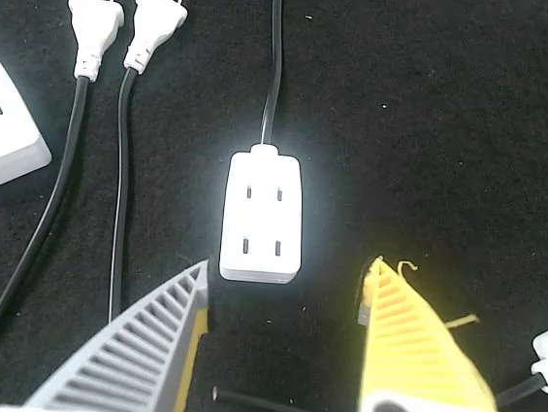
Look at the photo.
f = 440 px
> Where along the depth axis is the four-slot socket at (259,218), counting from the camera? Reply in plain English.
The depth of the four-slot socket at (259,218) is 16.7 centimeters.
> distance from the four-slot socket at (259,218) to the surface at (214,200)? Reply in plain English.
The four-slot socket at (259,218) and the surface at (214,200) are 3.0 centimeters apart.
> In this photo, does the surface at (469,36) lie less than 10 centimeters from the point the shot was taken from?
Nope.
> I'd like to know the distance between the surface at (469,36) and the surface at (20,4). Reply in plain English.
As the crow flies, the surface at (469,36) to the surface at (20,4) is 24.5 centimeters.
